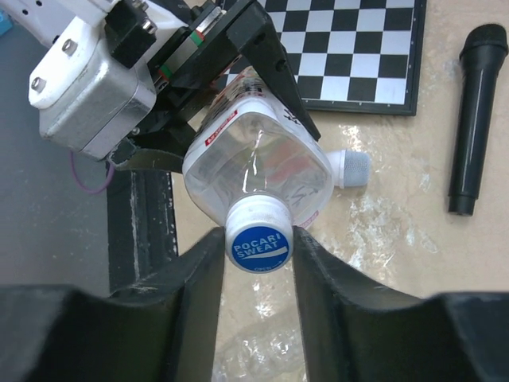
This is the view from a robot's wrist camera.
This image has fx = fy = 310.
If you cut the photo vertically between the black microphone and the white bottle cap at (258, 220), would the white bottle cap at (258, 220) be on the left-hand piece?
yes
With the camera held level facing north, which way from centre lies the black microphone, east or west?
east
In a camera frame with z pointing forward, is the z-offset from the black microphone to the white bottle cap at (258, 220) positive or negative?
negative
If the white bottle cap at (258, 220) were perfectly sharp in this shot, would any blur on the black microphone come from it being behind the focus or in front of the focus?
behind the focus
